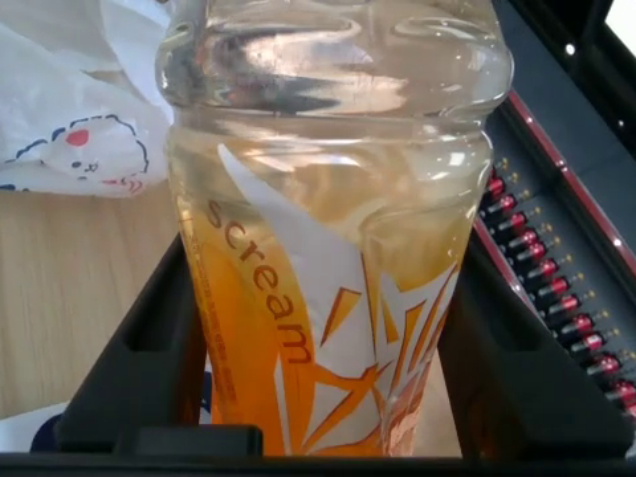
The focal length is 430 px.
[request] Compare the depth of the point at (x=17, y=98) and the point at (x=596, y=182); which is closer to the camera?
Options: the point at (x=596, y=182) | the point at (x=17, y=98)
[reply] the point at (x=17, y=98)
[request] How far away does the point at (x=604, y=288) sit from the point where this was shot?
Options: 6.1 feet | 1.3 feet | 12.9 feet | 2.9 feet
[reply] 6.1 feet
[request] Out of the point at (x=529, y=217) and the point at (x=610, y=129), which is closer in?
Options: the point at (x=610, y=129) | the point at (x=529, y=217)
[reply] the point at (x=529, y=217)
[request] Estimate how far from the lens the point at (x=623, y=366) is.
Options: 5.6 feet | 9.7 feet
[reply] 5.6 feet
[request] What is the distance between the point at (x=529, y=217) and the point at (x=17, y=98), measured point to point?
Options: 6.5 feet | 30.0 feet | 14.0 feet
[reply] 6.5 feet
